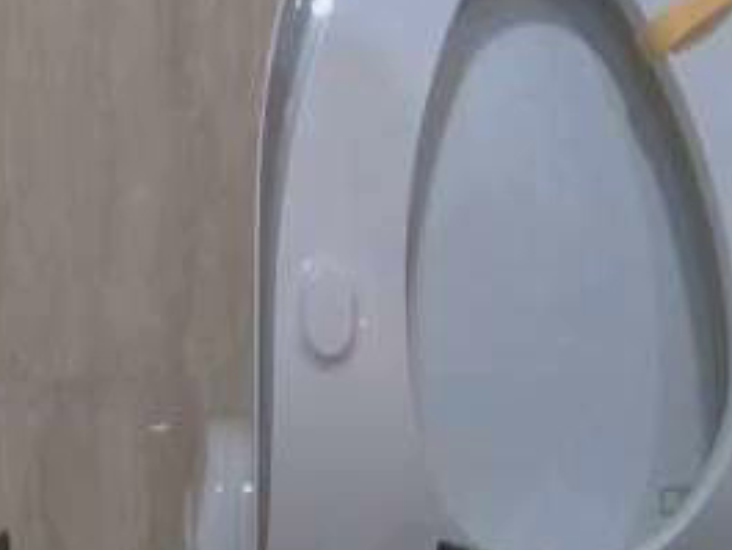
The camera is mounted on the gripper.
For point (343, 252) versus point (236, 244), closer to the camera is point (343, 252).
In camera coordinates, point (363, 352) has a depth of 0.51 metres.
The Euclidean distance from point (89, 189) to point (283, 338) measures 0.38 metres.
